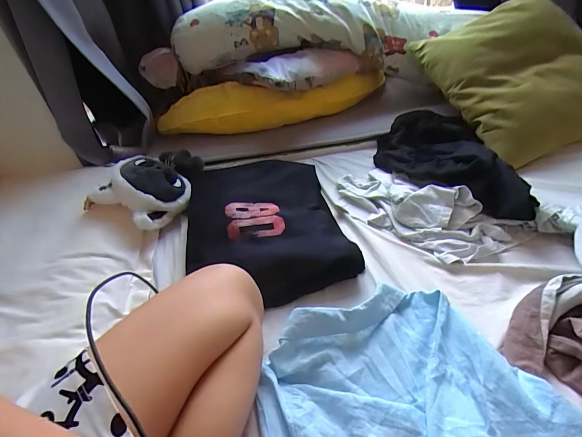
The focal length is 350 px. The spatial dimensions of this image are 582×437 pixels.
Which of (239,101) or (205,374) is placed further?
(239,101)

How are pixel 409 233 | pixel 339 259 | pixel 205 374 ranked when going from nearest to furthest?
pixel 205 374 < pixel 339 259 < pixel 409 233

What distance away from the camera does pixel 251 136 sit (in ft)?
3.291

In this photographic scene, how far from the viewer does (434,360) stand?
0.462 meters

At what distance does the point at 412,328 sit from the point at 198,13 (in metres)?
0.983

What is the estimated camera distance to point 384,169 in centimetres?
82.6

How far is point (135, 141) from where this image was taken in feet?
3.475

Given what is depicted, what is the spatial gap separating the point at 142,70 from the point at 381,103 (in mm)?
740

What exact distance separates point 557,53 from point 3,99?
1.344 meters

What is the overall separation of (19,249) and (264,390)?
1.826 feet

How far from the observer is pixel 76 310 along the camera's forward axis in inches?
22.26

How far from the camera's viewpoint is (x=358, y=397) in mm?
426

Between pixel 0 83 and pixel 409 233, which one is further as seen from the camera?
pixel 0 83

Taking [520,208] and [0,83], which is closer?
[520,208]

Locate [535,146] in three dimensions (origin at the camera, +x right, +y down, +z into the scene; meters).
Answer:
(0.522, -0.153, 0.752)

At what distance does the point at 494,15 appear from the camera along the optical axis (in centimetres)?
86.7

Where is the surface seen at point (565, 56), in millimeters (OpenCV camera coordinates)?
(669, -396, 859)

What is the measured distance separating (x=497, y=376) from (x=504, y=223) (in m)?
0.313

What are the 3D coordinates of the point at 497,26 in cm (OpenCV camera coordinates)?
(49.8, -46.4, 85.1)

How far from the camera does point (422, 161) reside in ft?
2.468

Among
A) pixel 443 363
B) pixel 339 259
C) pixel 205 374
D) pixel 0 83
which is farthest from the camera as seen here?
pixel 0 83

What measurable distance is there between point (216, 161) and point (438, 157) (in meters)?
0.563

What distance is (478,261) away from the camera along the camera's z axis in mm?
594
